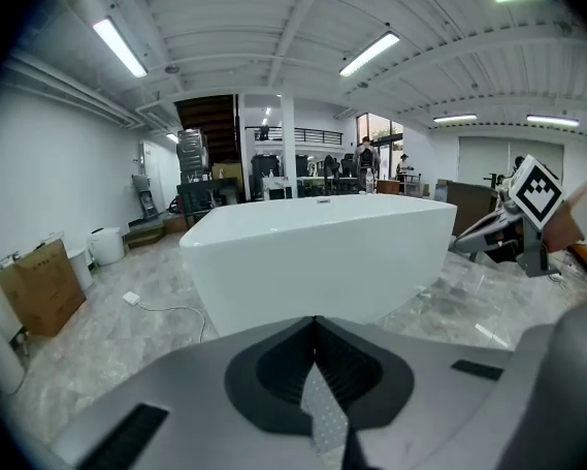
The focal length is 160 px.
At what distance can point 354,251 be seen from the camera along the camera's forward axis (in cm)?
45.0

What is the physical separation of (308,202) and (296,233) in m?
0.73

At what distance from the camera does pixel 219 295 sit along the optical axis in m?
0.36

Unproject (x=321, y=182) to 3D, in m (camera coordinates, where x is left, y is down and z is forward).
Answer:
(-0.564, -1.099, 3.108)

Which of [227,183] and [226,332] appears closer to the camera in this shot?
[226,332]

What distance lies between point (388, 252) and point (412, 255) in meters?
0.20

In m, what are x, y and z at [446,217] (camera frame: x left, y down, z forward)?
(-0.853, -0.110, 0.638)

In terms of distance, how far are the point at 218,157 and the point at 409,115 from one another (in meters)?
5.44

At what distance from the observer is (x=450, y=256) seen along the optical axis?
110.8cm

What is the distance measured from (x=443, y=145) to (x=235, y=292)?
6.72 metres

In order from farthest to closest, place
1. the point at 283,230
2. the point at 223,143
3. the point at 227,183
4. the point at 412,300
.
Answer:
the point at 223,143 → the point at 227,183 → the point at 412,300 → the point at 283,230

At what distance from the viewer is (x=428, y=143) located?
3.85 metres

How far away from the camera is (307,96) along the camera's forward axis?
2.73 m

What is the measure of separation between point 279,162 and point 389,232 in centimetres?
319.7

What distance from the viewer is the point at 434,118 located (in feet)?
8.02

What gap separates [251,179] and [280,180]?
91.1cm

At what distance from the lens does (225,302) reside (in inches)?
14.36

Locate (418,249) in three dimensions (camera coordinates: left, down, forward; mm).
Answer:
(-585, 65, 596)

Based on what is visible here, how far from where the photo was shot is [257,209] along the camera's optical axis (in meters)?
0.97

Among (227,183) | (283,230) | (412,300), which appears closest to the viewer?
(283,230)

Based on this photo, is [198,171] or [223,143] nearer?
[198,171]

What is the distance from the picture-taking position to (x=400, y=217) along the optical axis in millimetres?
483
